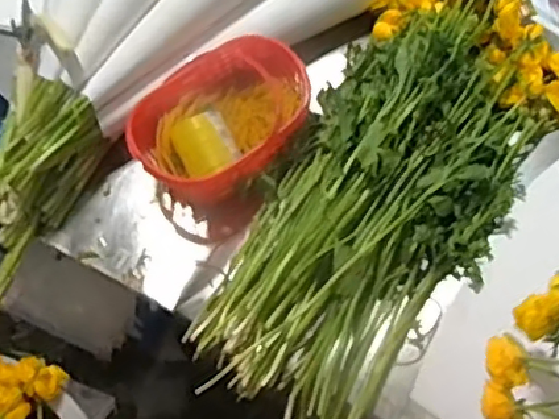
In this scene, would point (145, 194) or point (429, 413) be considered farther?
point (145, 194)

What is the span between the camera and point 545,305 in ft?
1.858

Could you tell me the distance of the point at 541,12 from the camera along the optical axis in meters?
0.921

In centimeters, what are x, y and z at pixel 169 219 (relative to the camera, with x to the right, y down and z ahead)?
(-12.1, 1.1, 87.4)

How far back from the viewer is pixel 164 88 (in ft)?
2.770

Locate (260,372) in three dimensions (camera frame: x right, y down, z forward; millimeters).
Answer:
(-15, 162, 747)

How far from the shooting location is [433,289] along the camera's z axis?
0.770m

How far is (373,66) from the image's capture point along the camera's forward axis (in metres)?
0.838

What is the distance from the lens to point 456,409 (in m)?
0.729

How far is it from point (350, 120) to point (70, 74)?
30.9 cm

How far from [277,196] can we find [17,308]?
0.668m

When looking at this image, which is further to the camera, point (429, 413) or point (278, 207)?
point (278, 207)

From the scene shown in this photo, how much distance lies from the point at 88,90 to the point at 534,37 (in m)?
0.508

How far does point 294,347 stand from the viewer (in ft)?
2.488

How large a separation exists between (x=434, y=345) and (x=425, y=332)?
1.7 centimetres

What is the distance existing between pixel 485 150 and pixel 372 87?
0.484 ft

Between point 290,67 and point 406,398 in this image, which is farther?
point 290,67

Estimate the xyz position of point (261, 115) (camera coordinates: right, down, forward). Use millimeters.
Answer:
(-16, -109, 861)

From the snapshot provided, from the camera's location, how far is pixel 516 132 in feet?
2.731

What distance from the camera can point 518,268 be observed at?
2.521 feet

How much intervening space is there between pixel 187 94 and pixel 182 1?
112 mm
